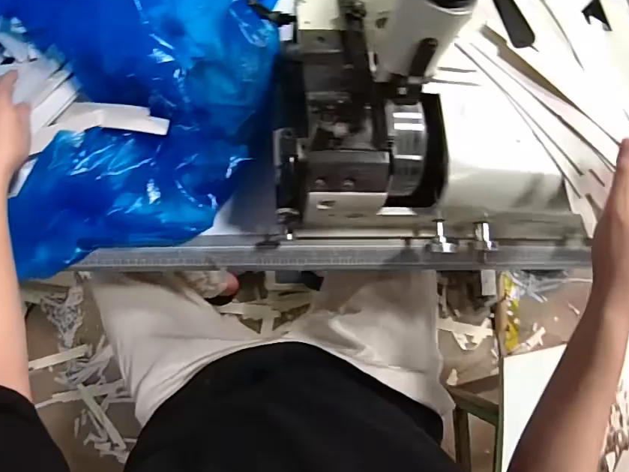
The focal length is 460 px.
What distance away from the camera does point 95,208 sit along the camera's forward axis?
46.7cm

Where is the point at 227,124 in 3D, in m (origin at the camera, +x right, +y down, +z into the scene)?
(-0.089, -0.120, 0.478)

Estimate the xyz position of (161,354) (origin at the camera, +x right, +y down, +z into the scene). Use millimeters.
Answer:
(-203, 160, 580)

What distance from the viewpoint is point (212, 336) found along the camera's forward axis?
2.143 ft

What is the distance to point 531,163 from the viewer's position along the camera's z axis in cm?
40.5

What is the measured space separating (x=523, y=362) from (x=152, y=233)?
2.119 feet

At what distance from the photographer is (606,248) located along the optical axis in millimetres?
317

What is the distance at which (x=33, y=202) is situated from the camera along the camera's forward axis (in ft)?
1.49

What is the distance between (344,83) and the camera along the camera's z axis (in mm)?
394

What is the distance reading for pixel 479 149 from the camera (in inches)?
15.95

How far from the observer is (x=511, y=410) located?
2.346 ft

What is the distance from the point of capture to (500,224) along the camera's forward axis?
0.51 metres

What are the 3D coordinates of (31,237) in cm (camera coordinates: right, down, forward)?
(-32.7, -0.2, 46.5)
